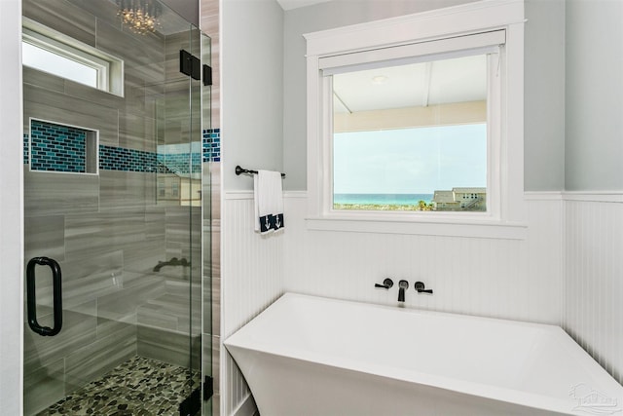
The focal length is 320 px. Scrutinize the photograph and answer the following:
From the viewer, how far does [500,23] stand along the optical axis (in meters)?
1.88

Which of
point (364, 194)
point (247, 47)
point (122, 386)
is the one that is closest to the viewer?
point (122, 386)

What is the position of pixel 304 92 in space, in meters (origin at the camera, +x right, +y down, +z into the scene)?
(-0.05, -0.85, 2.36)

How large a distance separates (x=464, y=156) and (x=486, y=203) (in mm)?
333

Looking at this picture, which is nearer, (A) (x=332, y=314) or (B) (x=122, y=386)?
(B) (x=122, y=386)

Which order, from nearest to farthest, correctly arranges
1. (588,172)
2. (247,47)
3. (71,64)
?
(71,64), (588,172), (247,47)

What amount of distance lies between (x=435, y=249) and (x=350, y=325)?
2.43 ft

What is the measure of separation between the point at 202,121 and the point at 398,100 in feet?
4.43

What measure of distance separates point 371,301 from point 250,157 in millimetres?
1279

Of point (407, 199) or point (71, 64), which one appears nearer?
point (71, 64)

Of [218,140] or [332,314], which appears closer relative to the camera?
[218,140]

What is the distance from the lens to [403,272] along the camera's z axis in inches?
85.1

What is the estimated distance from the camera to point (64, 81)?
105cm

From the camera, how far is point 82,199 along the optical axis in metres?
1.13

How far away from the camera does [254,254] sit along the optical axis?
203 cm

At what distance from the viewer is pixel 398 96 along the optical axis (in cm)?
226

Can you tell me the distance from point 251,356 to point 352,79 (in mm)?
1936

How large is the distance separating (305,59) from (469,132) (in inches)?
49.5

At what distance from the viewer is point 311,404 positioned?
155 cm

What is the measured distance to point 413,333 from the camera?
1988 mm

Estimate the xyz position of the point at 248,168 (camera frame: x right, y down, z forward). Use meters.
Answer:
(-0.38, -0.24, 1.95)

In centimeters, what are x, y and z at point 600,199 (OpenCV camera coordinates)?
(132, -4, 147)

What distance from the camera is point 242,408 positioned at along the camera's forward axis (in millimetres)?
1908
